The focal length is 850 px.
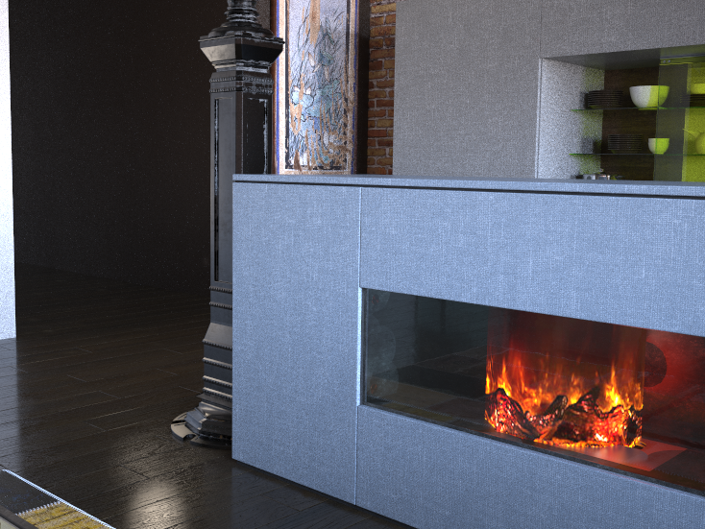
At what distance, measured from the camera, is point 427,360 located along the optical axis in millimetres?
1998

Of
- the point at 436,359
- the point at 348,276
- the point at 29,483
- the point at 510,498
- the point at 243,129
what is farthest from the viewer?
the point at 243,129

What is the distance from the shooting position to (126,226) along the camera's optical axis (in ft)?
20.1

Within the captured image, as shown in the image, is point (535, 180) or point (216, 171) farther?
point (216, 171)

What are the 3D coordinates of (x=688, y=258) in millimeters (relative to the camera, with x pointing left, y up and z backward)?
(-608, 11, -1557)

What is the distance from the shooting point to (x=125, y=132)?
606 centimetres

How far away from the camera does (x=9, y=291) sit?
4138 mm

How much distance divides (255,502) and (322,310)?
526 mm

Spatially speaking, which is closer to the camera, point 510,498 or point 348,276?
point 510,498

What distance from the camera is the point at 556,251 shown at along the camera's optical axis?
5.68ft

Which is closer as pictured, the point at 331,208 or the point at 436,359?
the point at 436,359

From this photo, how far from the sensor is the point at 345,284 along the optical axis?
2130mm

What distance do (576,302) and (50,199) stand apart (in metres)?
5.93

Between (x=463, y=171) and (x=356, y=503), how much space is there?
2.77 metres

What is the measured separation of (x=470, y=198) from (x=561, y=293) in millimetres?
292

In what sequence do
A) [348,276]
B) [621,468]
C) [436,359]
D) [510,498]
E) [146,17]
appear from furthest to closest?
[146,17] > [348,276] > [436,359] > [510,498] > [621,468]

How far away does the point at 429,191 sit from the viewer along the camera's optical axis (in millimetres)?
1933

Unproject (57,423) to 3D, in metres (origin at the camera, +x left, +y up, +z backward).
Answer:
(0.98, -0.53, -2.82)

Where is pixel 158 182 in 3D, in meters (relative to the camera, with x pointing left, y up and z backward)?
(1.33, 0.56, -5.83)

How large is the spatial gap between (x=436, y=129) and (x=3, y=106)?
225cm

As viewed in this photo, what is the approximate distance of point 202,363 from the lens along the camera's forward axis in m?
3.71

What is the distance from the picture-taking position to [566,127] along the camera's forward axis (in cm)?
452

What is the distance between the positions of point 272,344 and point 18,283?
426 cm
